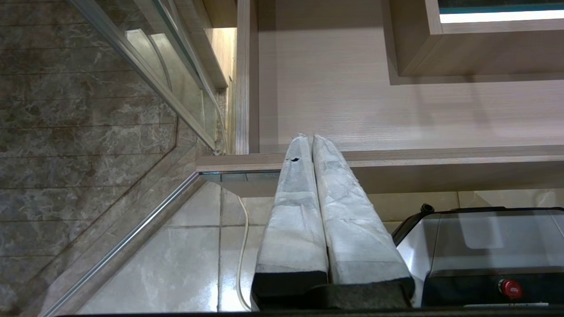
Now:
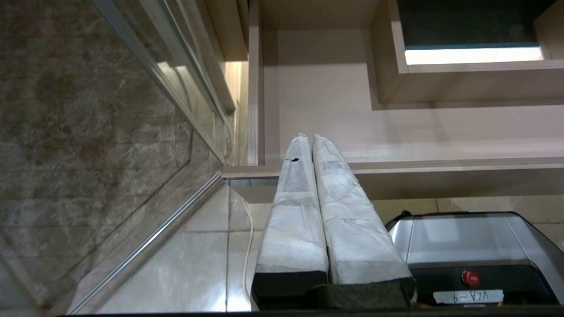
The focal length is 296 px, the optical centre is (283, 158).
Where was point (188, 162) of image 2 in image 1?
[173, 147]
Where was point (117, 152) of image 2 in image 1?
[93, 137]
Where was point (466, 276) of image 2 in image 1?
[505, 287]
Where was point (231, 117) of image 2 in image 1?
[222, 95]
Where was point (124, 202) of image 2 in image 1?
[101, 193]
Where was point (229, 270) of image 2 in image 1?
[222, 270]
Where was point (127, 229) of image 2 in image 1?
[105, 224]
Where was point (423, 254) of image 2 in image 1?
[454, 259]
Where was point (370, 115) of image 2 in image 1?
[387, 90]
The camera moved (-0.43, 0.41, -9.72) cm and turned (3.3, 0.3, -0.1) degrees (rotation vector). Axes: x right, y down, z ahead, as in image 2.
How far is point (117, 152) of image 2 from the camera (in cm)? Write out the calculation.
In image 1: (93, 137)
Lens distortion: small
With the camera's turn undone = (93, 137) rotated by (-3.3, -0.3, 0.1) degrees = (91, 154)
Disparity in x = 91 − 117 = -26 px
Pixels from centre = 91 − 283 = -192 px
Depth = (focal length × move right − pixels from centre × move ahead) / disparity = (296 × (-0.43) − (-192) × (-9.72)) / (-26) = (-127.28 − 1866.24) / (-26) = -1993.52 / (-26) = 76.7 cm
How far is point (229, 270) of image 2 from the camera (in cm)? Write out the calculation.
In image 1: (222, 270)
Lens distortion: small
With the camera's turn undone = (222, 270) rotated by (-3.3, -0.3, 0.1) degrees = (219, 290)
Disparity in y = 290 − 270 = 20 px
Pixels from centre = 290 − 158 = 132 px
Depth = (focal length × move down − pixels from centre × move ahead) / disparity = (296 × 0.41 − 132 × (-9.72)) / 20 = (121.36 − (-1283.04)) / 20 = 1404.4 / 20 = 70.2 cm
